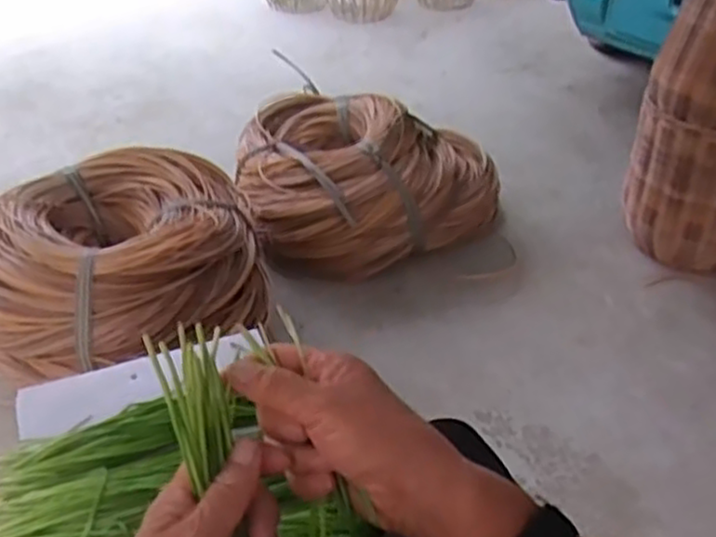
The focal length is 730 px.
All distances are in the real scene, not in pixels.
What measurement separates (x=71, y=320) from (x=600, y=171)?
4.596ft

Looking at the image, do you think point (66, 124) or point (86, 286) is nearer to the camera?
point (86, 286)

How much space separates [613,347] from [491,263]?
0.33m

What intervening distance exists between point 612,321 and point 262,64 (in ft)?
5.12

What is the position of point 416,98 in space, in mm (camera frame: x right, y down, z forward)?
(198, -578, 2494)

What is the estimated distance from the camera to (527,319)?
1.47m

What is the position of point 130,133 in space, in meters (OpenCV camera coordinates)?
(-0.681, -0.406, 2.196)

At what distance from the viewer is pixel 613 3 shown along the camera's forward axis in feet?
7.18

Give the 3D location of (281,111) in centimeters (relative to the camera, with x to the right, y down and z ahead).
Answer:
(-18.8, -38.4, 179.5)

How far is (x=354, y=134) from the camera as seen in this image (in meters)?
1.72

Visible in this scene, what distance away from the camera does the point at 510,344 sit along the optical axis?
1435 millimetres

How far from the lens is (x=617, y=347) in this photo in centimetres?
145.5

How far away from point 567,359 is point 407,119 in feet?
2.12

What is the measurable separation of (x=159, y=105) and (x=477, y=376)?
1474mm

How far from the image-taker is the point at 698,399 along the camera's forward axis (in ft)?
4.50

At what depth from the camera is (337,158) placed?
1637 mm

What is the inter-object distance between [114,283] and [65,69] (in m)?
1.58

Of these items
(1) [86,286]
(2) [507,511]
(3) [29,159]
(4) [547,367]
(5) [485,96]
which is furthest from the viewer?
(5) [485,96]

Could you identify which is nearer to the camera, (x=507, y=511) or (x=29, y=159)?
(x=507, y=511)

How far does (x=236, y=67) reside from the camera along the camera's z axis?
2580 mm

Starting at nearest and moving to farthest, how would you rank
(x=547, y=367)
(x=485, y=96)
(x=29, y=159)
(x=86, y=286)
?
(x=86, y=286) → (x=547, y=367) → (x=29, y=159) → (x=485, y=96)

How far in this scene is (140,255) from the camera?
3.956 ft

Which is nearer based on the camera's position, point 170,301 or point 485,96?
point 170,301
